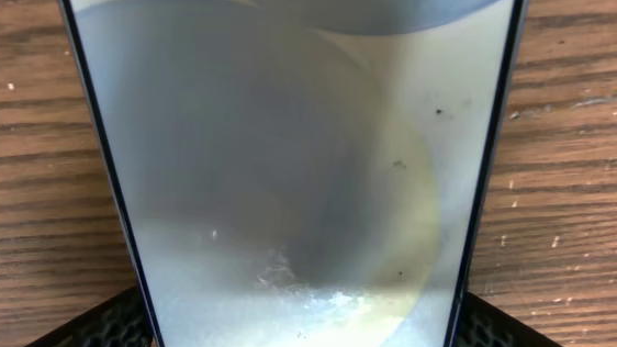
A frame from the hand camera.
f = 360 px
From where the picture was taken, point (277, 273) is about 8 centimetres away.
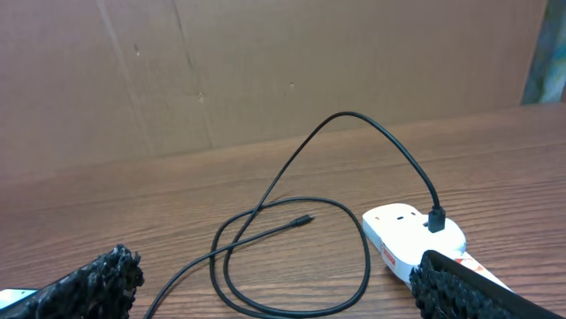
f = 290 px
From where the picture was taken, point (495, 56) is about 56 centimetres away.
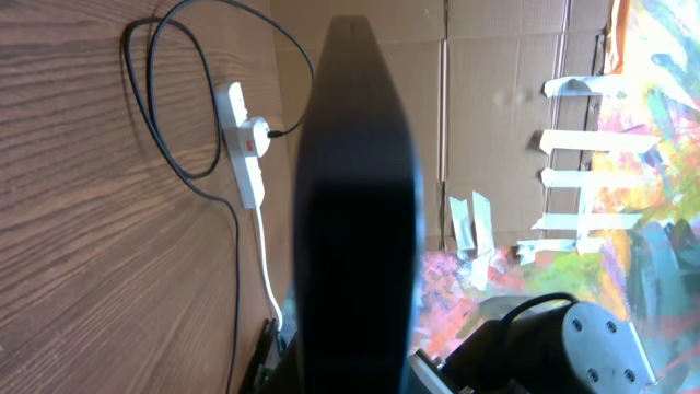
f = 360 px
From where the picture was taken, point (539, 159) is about 103 centimetres away.
